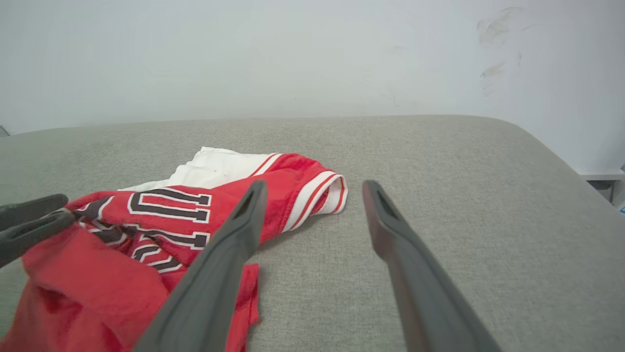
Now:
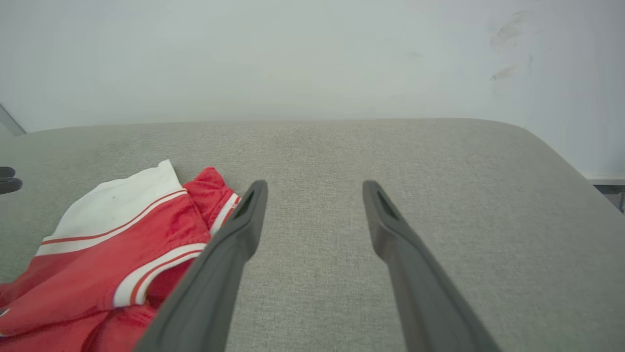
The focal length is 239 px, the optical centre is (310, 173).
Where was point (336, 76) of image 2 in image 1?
[326, 74]
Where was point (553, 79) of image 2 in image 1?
[542, 76]
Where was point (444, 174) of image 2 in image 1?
[434, 169]
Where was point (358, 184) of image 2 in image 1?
[347, 180]
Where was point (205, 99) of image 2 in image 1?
[194, 98]
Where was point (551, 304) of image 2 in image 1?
[545, 298]
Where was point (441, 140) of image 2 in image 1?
[431, 136]
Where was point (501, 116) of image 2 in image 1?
[491, 113]
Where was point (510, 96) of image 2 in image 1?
[500, 92]
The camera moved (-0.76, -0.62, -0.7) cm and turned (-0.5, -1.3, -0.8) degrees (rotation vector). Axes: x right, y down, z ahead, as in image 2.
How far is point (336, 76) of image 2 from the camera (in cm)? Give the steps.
Match in image 1: (326, 74)
Lens distortion: small
Corrected for the turn = (326, 74) rotated by (0.5, 1.3, 0.8) degrees = (333, 72)
Shift in y = 72 - 76 = -4 px, too small to triangulate
Depth by eye ~ 53.4 cm
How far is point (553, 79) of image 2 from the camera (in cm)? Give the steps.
Match in image 1: (542, 76)
Lens distortion: too large to triangulate
Depth by eye ~ 49.3 cm
